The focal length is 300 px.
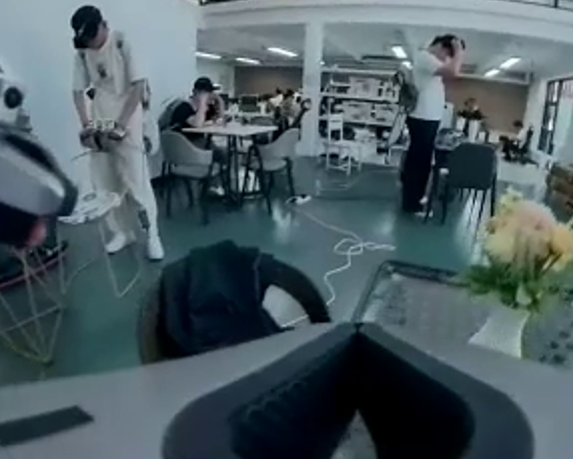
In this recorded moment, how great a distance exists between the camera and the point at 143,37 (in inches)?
106.56

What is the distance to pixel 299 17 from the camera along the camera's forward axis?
436.6cm

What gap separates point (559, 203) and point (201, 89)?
4.494 m

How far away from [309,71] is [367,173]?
2054 mm

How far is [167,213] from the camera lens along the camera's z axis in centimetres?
294.6

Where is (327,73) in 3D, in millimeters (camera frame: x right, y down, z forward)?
(621, -2682, 4762)

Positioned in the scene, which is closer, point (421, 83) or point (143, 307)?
point (143, 307)

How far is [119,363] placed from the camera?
1417mm

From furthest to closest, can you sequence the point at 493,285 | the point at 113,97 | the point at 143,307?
the point at 113,97, the point at 143,307, the point at 493,285

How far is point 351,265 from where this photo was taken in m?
2.048

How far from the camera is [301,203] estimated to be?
10.411 feet

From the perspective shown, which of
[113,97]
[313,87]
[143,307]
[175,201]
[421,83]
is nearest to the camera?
[143,307]

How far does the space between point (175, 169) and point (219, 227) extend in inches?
25.33

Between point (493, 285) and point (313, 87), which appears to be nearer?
point (493, 285)

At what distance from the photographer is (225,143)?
340.0 cm

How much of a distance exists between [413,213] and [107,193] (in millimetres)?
2575

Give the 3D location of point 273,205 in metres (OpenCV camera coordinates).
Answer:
(-0.136, -0.242, 3.128)

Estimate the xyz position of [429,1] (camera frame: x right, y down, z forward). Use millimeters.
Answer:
(1952, -3347, 3316)

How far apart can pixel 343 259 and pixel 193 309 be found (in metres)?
1.507

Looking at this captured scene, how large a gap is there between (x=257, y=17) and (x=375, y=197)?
402.7 centimetres

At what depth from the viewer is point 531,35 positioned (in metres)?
2.833

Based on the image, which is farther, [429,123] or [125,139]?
[429,123]

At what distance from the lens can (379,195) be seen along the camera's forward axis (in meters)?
3.346
